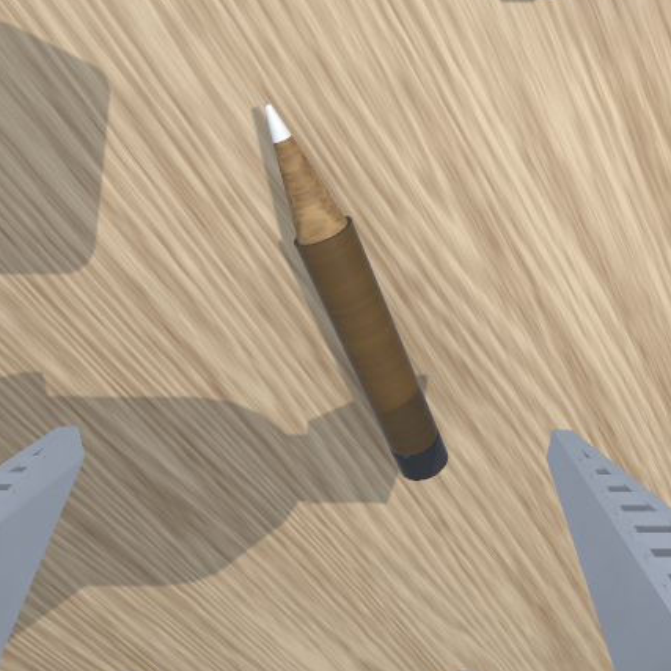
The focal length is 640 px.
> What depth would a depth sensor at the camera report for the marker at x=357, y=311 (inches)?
roughly 6.1 inches
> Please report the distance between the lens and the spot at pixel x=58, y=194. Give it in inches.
roughly 6.1 inches
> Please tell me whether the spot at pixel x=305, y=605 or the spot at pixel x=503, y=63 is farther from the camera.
the spot at pixel x=305, y=605
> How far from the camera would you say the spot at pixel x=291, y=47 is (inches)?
roughly 5.4 inches
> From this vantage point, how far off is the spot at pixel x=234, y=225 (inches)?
roughly 6.3 inches
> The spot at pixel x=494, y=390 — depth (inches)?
roughly 7.2 inches
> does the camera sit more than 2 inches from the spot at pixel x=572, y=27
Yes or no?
yes
